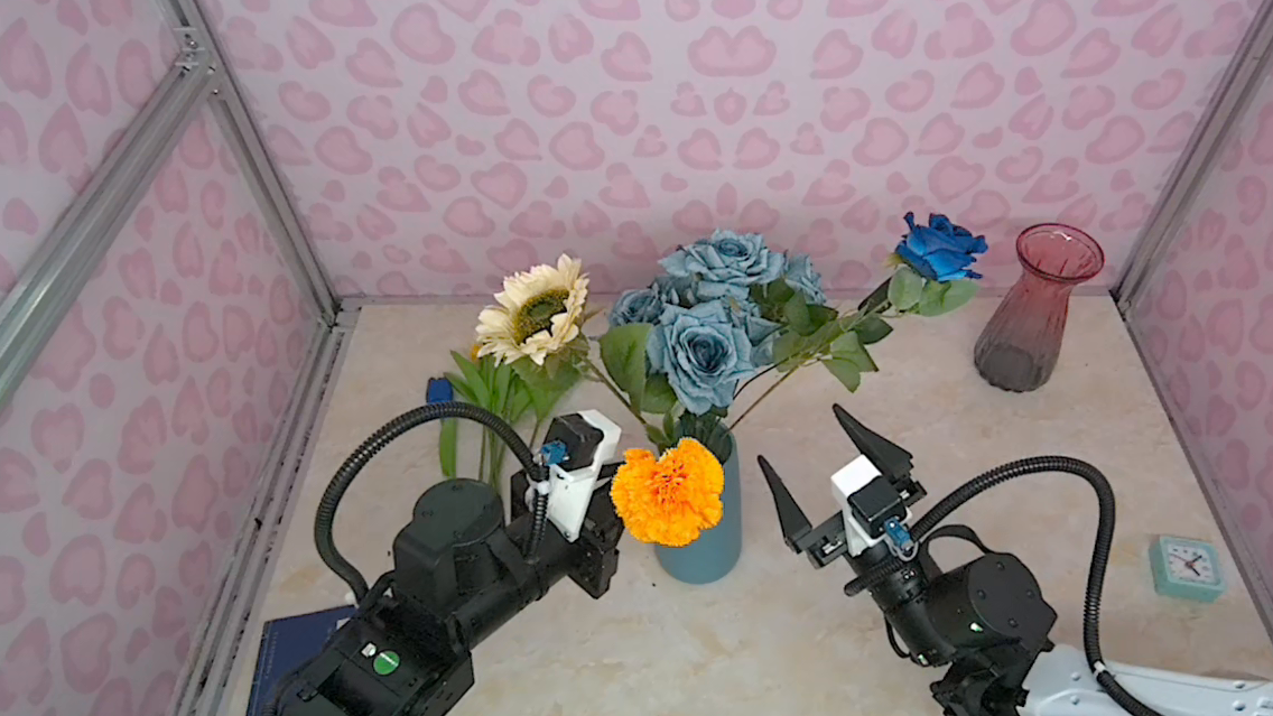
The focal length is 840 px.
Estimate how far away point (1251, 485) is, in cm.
103.4
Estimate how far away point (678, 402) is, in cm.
69.5
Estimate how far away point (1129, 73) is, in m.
1.003
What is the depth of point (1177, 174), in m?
1.104
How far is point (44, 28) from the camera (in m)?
0.743
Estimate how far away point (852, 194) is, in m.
1.134
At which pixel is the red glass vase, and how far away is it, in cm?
(1019, 347), 107.0 cm
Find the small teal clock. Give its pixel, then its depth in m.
(1189, 568), 0.933 m
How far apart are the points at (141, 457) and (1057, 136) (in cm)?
112.2
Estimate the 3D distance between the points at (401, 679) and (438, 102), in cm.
72.7
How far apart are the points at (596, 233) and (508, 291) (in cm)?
52.8
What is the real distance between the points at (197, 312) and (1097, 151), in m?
1.122
